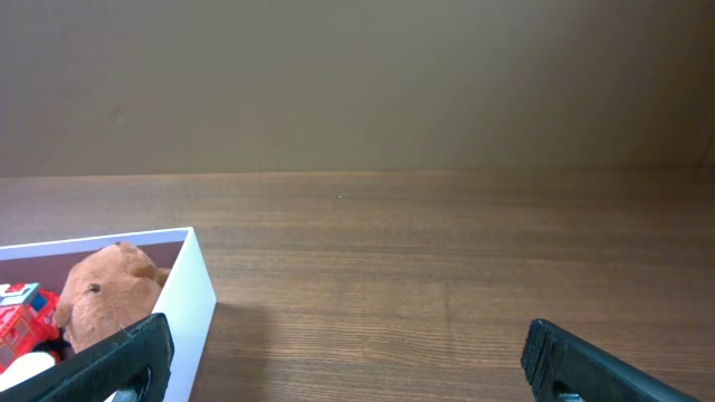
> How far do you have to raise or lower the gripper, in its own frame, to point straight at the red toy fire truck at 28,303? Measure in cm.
Down: 12.4 cm.
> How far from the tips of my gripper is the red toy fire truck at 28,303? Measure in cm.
Around 32.9 cm.
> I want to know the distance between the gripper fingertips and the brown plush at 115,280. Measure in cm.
Around 23.1 cm.
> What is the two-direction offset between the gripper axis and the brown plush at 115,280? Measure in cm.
Left: 16.8 cm, down: 8.5 cm.
